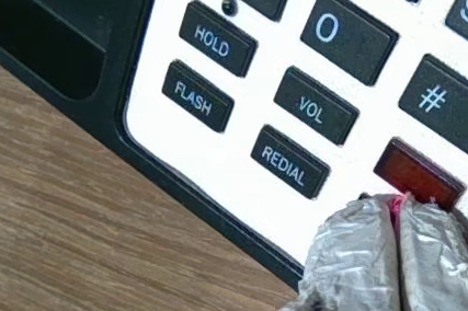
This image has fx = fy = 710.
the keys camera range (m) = 0.11
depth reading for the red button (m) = 0.12
